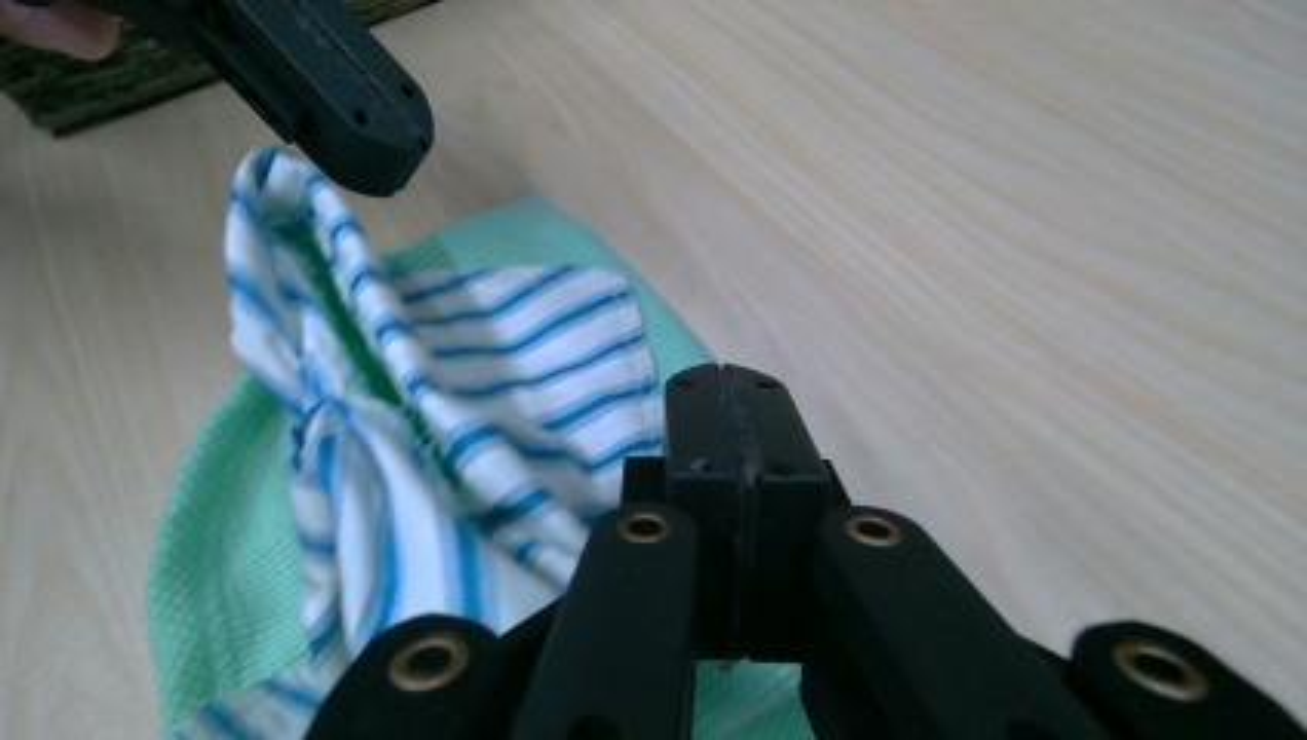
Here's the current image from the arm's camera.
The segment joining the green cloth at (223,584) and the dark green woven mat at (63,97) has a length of 23.4 cm.
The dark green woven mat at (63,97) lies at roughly 26.7 cm from the camera.
